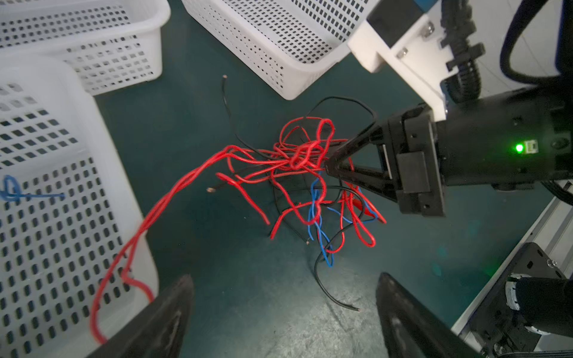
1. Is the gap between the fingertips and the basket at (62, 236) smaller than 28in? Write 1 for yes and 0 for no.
1
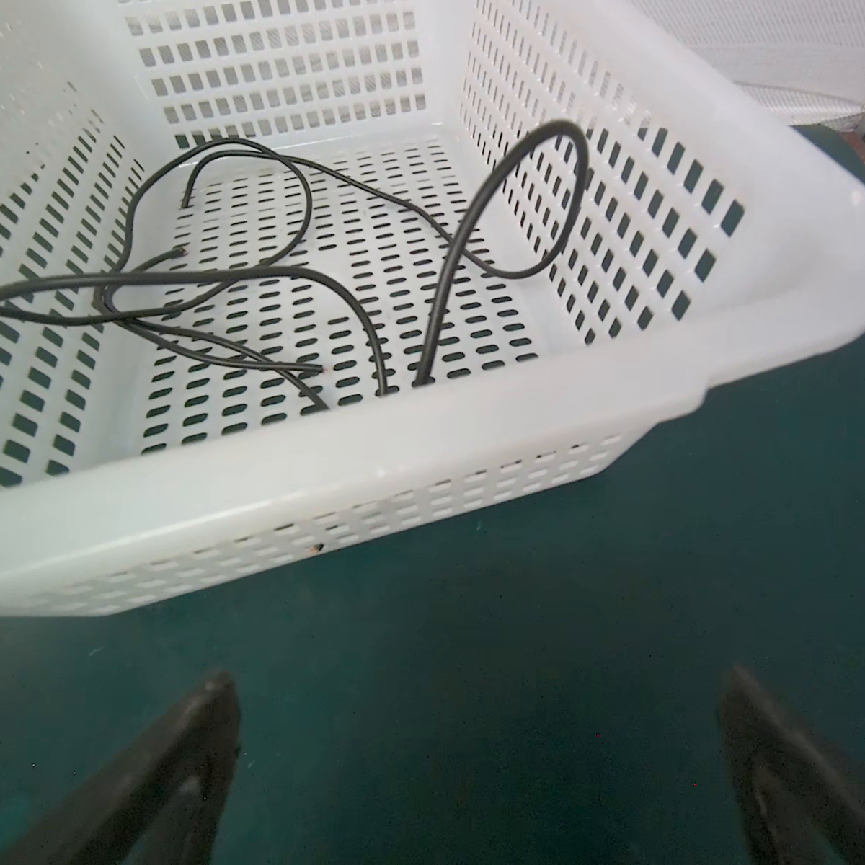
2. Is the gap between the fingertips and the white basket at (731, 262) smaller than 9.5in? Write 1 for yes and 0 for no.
1
